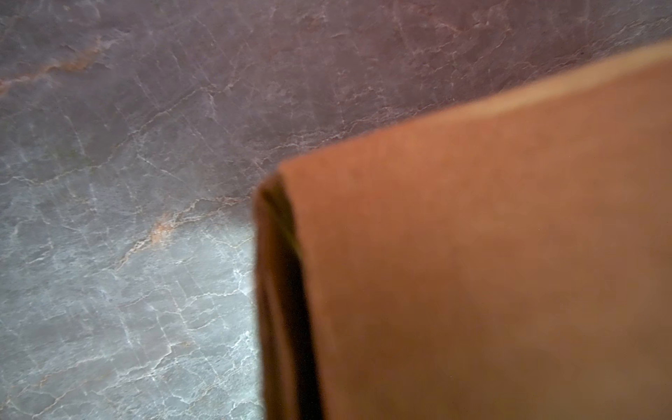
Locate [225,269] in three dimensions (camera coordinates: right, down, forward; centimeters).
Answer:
(-7.2, 3.8, 15.7)

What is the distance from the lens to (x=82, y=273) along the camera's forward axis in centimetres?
14.8

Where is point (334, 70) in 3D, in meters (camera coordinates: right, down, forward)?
(0.001, -0.082, 0.151)

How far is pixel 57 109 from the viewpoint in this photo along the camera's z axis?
0.137m

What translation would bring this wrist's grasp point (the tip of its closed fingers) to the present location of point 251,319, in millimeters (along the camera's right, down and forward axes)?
(-55, 20, 68)

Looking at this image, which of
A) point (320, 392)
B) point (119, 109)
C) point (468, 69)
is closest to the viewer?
point (320, 392)

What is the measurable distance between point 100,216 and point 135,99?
2.75 inches

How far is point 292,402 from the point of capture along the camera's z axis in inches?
4.94

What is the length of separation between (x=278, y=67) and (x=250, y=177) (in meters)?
0.067

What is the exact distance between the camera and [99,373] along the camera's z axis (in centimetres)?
15.5

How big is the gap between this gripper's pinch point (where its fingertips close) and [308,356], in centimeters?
4.1

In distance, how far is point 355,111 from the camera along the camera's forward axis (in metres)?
0.155

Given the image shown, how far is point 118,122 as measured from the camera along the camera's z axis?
0.141 meters

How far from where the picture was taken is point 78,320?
0.493 feet

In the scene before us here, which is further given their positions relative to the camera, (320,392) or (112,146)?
(112,146)

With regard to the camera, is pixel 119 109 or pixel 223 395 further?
pixel 223 395

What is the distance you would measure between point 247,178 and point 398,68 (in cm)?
11.9

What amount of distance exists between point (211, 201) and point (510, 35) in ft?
0.742

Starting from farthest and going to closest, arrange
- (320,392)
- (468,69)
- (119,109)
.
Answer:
(468,69) → (119,109) → (320,392)

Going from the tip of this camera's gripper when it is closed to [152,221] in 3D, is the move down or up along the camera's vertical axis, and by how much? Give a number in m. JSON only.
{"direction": "up", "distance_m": 0.043}

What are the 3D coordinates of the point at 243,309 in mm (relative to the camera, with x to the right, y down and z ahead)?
(-62, 64, 161)

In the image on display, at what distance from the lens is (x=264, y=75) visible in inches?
5.79

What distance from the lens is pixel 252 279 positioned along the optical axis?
6.28 inches

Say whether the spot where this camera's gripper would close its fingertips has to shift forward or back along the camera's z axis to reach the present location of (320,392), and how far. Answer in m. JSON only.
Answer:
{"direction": "back", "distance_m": 0.029}

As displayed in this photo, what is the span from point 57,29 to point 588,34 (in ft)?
1.110

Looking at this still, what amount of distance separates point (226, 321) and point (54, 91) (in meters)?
0.163

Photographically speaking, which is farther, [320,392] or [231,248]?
[231,248]
